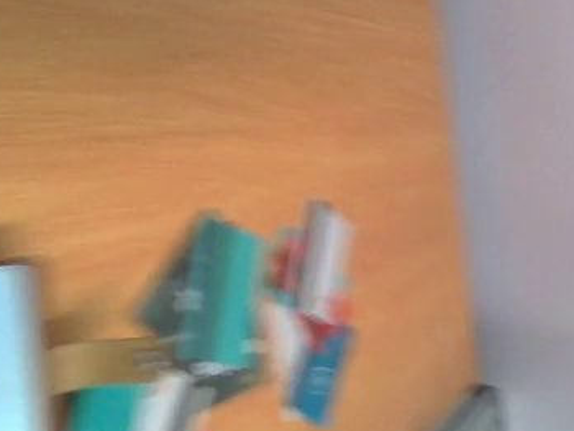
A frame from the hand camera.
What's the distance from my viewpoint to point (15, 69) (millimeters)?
roughly 305 mm
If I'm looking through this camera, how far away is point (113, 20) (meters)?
roughly 0.350 m
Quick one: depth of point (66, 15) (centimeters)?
roughly 32.7 cm
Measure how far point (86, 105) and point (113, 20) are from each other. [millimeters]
roughly 51 mm
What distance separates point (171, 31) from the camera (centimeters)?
roughly 38.1 cm
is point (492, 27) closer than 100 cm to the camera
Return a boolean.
true
